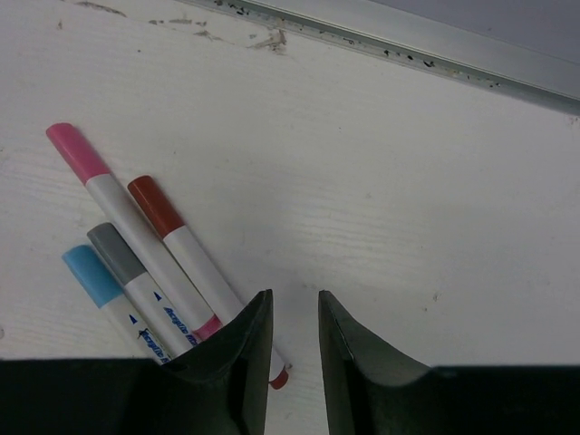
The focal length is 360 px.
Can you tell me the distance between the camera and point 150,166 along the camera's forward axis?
0.17 m

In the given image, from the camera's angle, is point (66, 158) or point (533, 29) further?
point (533, 29)

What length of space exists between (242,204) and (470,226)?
12.3cm

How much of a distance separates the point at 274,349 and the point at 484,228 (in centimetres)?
12.9

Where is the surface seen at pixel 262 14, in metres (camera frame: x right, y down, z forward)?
(-0.018, -0.107, 0.181)

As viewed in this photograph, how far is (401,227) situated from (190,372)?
0.473 ft

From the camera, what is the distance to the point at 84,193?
0.563 feet

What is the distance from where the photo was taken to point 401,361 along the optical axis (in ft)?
0.23

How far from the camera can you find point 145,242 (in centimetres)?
17.0

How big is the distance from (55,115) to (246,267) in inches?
4.64

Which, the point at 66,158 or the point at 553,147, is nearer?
the point at 66,158

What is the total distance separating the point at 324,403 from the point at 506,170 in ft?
0.52

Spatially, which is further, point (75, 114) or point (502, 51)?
point (502, 51)

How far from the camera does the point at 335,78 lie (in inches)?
7.18

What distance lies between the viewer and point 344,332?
0.10 m

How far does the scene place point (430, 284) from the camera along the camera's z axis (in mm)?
190

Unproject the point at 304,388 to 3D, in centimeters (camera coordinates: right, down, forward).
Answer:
(0.4, 8.6, 18.5)

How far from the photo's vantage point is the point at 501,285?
195 millimetres

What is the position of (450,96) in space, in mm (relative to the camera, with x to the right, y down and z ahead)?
(82, -68, 189)

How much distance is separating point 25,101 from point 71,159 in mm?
38

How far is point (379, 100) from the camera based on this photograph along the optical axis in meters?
0.18
